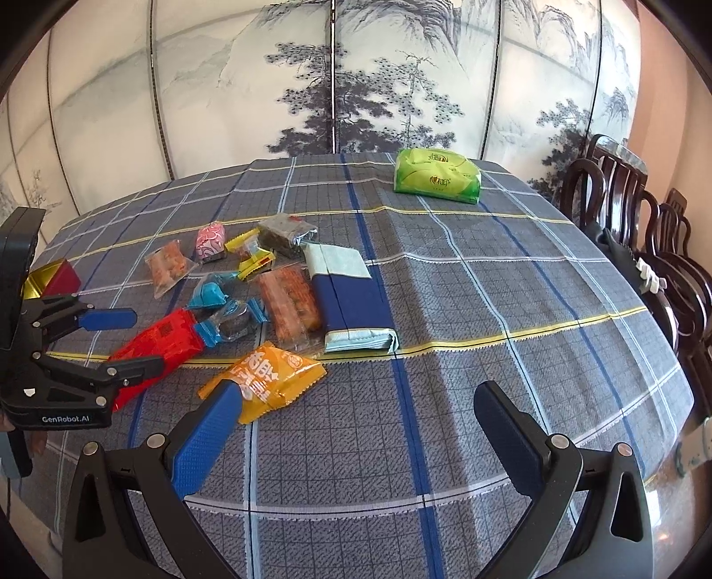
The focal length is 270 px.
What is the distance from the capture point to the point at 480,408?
0.093m

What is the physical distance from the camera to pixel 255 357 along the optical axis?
157mm

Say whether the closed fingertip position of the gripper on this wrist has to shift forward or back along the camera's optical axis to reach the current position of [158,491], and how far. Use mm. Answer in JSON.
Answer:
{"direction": "back", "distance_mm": 89}

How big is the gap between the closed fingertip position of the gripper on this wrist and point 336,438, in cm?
6.0

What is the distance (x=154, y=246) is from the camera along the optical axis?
30.8cm

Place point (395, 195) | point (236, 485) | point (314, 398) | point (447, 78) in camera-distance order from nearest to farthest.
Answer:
1. point (236, 485)
2. point (314, 398)
3. point (395, 195)
4. point (447, 78)

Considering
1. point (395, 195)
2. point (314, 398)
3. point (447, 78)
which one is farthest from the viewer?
point (447, 78)

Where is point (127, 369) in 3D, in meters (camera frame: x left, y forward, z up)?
(0.150, 0.128, -0.044)

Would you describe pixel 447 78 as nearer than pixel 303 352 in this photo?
No

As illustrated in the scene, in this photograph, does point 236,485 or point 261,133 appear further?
point 261,133

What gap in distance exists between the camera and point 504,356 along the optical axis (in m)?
0.201

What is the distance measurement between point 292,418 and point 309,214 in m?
0.266

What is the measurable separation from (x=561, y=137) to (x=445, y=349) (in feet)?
3.537

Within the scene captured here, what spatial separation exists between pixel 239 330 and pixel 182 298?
0.096 meters

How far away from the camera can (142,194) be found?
0.474m

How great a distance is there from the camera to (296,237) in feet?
0.872

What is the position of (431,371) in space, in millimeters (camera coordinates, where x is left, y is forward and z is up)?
(-54, 191, -51)

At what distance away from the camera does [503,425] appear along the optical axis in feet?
0.248

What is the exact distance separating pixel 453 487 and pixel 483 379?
85mm

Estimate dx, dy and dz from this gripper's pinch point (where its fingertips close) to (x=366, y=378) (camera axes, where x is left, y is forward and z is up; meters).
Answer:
(-0.006, 0.060, -0.018)

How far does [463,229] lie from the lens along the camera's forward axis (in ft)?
1.066

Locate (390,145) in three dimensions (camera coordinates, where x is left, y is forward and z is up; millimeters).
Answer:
(-96, 690, 445)

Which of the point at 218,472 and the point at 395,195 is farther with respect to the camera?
the point at 395,195

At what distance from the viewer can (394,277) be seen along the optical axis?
0.852ft

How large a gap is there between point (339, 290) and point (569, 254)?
348mm

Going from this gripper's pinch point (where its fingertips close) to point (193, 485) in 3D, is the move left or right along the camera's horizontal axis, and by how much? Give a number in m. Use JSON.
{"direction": "left", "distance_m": 0.050}

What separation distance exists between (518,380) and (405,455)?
109 millimetres
